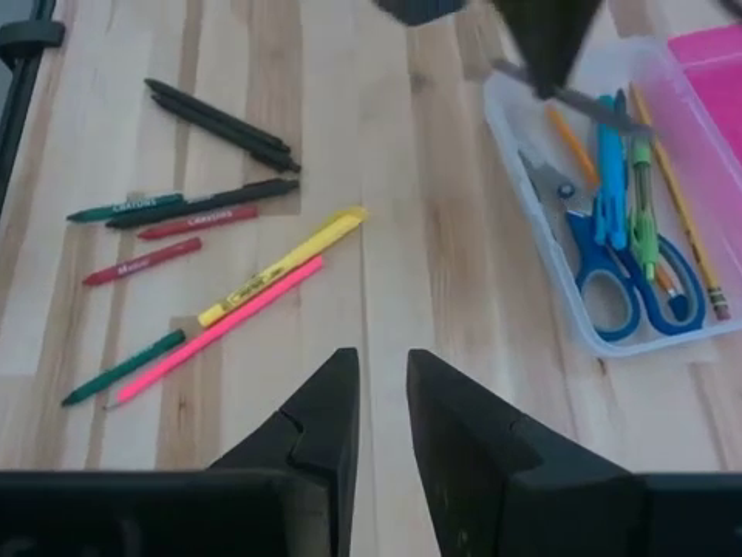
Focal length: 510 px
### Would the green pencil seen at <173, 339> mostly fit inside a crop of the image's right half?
no

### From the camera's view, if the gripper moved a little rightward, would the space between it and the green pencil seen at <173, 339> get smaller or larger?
larger

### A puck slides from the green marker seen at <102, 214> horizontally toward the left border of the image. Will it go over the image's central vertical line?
no

